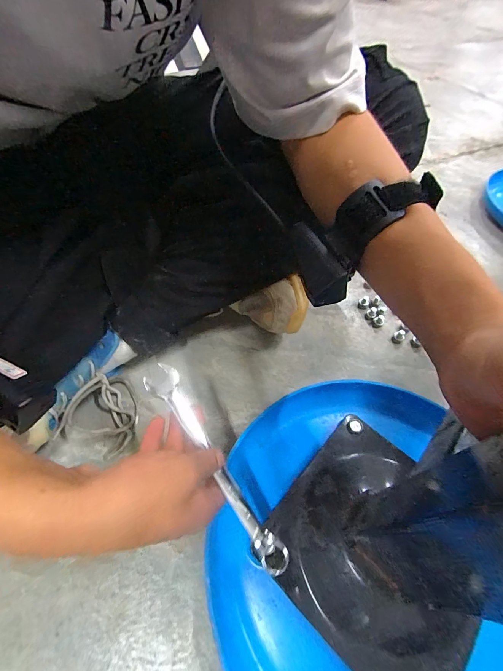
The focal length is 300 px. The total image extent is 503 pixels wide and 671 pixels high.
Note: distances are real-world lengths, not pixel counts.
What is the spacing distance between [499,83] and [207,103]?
1276 millimetres

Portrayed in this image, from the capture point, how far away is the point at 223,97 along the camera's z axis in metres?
0.297

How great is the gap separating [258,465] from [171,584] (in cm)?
12.1

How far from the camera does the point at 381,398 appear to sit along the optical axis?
0.336 meters

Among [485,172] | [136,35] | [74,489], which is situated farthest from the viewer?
[485,172]

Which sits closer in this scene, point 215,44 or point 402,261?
point 402,261

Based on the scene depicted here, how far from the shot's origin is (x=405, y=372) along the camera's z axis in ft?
1.265

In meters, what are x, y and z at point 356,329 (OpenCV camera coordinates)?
(0.145, -0.008, 0.416)

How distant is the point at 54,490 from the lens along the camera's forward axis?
14.6cm

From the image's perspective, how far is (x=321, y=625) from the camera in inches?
8.93

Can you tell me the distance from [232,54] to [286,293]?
0.205 m

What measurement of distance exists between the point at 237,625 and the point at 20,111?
0.422 m

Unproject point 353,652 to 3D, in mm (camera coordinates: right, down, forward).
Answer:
(74, 230, 219)

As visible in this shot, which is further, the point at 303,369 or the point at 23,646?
the point at 303,369

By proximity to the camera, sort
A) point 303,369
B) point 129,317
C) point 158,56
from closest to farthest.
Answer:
1. point 158,56
2. point 129,317
3. point 303,369

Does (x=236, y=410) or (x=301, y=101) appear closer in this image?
(x=301, y=101)

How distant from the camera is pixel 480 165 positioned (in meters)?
0.699

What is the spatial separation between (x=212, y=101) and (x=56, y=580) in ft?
1.530

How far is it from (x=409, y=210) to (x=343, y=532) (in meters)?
0.251

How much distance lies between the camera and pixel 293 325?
1.140 feet

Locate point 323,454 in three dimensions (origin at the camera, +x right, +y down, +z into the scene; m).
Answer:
(0.071, 0.117, 0.297)

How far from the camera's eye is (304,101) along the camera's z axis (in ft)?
0.712

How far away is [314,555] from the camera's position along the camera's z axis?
248 mm
